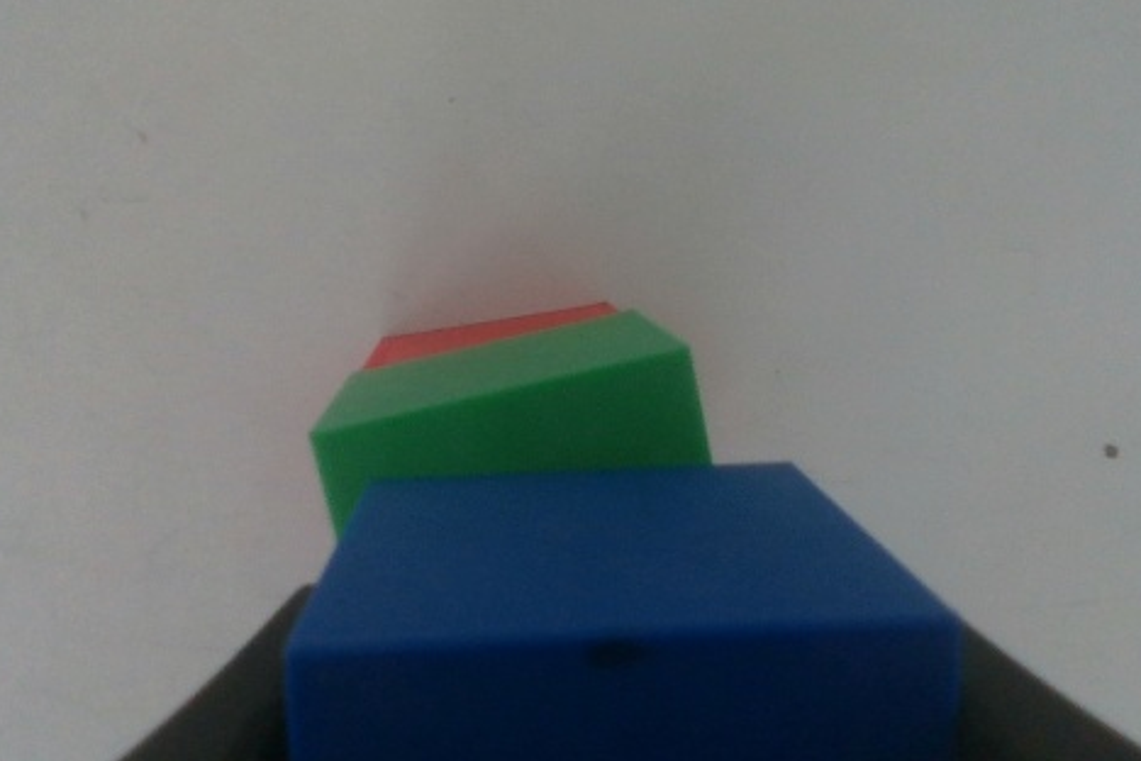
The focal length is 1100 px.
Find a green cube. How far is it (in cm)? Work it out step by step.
Location: (564, 398)
Endpoints: (314, 451), (693, 382)
Apparent size = sqrt((693 - 314)^2 + (451 - 382)^2) = 385 px
Physical size ≈ 5.3 cm
Depth = focal length * physical size / apparent size = 1100 * 5.3 / 385 = 15.1 cm
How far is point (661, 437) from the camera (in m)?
0.155
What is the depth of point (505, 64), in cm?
23.3
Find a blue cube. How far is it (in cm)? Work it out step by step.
Location: (603, 642)
Endpoints: (288, 644), (959, 640)
Apparent size = sqrt((959 - 288)^2 + (644 - 640)^2) = 671 px
Physical size ≈ 5.8 cm
Depth = focal length * physical size / apparent size = 1100 * 5.8 / 671 = 9.5 cm
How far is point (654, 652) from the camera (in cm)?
9.2
